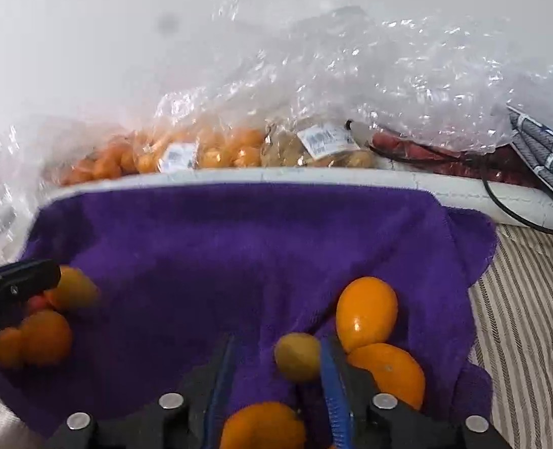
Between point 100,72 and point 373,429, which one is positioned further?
point 100,72

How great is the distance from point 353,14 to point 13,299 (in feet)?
1.34

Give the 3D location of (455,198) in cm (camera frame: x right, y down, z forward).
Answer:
(13.6, -2.3, 21.0)

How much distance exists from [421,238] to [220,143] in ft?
0.74

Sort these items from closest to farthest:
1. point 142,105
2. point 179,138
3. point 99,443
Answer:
1. point 99,443
2. point 179,138
3. point 142,105

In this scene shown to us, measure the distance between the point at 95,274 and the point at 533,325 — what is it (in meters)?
0.33

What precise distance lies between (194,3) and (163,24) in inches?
2.04

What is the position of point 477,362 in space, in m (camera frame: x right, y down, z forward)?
(0.113, 0.073, 0.134)

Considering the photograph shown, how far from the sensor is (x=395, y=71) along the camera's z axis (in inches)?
11.27

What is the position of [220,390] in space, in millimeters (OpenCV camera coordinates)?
(-17, 48, 80)

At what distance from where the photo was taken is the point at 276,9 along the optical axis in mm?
310

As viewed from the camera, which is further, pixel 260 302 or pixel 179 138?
pixel 179 138

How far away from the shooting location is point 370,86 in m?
0.29

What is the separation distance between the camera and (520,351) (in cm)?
13.2

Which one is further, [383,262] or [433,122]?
[433,122]

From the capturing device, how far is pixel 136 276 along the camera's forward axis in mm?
218

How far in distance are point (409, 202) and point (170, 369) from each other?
7.22 inches

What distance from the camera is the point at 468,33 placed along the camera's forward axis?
0.786 feet

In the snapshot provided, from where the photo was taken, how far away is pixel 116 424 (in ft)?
0.20

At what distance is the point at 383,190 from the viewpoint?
0.21m

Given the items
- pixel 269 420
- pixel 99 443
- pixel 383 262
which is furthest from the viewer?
pixel 383 262

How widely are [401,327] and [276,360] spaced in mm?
69

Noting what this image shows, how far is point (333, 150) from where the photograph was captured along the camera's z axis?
27.5 cm
